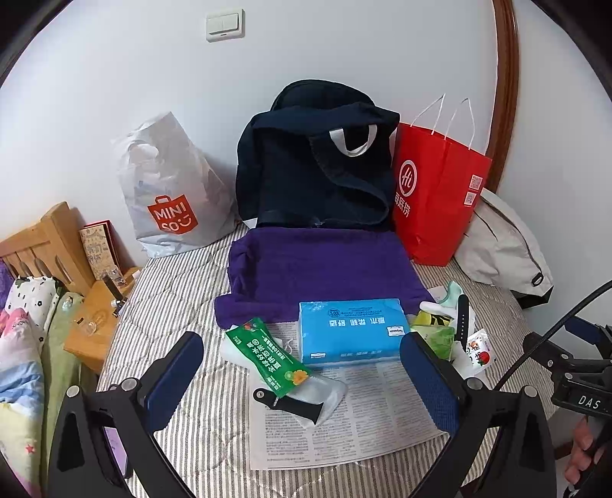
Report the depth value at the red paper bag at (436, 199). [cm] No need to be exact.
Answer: 38 centimetres
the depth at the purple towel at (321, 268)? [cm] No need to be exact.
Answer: 47 centimetres
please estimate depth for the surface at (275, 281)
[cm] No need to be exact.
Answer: 44 centimetres
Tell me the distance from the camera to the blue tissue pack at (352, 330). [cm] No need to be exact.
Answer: 30 centimetres
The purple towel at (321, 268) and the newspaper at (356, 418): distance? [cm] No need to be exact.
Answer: 29 centimetres
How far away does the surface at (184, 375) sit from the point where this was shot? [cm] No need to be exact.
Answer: 8 centimetres
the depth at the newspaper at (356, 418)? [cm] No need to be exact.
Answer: 26 centimetres
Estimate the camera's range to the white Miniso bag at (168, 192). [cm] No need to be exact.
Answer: 36 centimetres
